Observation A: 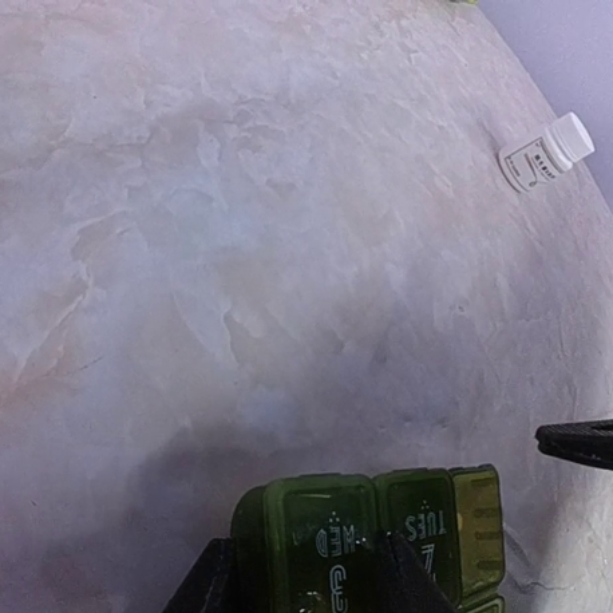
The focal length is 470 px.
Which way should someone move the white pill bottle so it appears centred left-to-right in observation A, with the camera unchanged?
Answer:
left
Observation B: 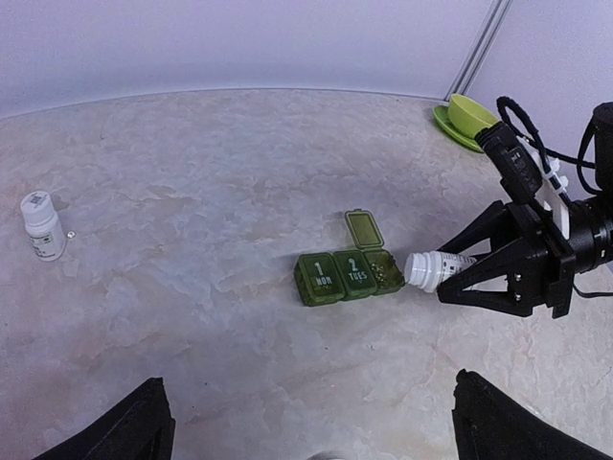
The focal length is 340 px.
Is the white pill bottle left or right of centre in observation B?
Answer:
left
